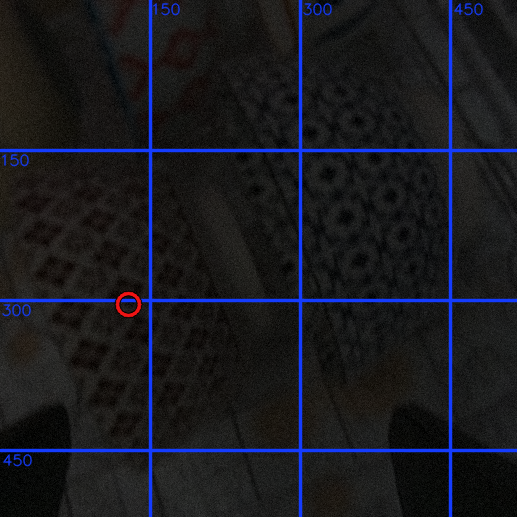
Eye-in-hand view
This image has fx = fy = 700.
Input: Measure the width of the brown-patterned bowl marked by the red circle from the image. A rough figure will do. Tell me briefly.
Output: 5 cm
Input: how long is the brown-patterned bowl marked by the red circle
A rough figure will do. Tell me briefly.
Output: Probably 9 cm.
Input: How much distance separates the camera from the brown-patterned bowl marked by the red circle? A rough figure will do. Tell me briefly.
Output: Around 20 cm.
